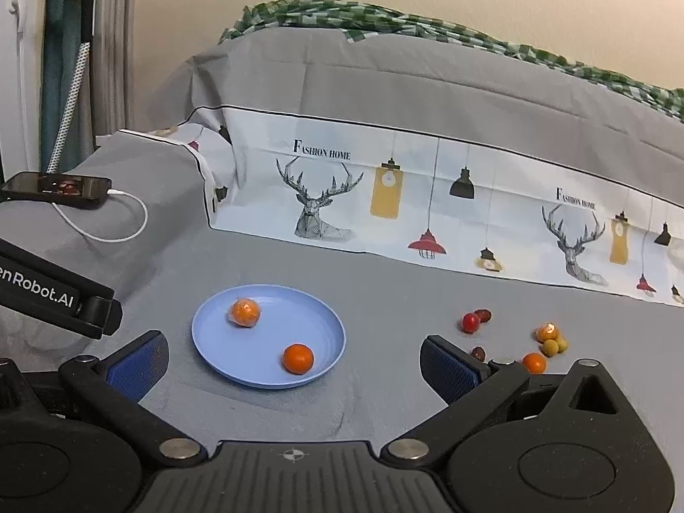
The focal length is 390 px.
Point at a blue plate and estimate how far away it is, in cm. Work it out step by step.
Position in the image: (245, 354)
Opposite edges: (192, 336), (345, 336)
Size in the image = 345 - 192 = 153 px
Real size ≈ 20.1 cm
Depth = focal length · real size / size in the image = 390 · 20.1 / 153 = 51.2 cm
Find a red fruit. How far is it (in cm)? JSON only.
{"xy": [469, 322], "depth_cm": 55.2}
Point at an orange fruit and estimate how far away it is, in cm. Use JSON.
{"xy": [297, 359], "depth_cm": 45.6}
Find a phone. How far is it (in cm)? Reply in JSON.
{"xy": [28, 186], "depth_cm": 45.7}
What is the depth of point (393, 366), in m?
0.488
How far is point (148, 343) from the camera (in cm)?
11.5
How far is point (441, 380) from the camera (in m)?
0.112
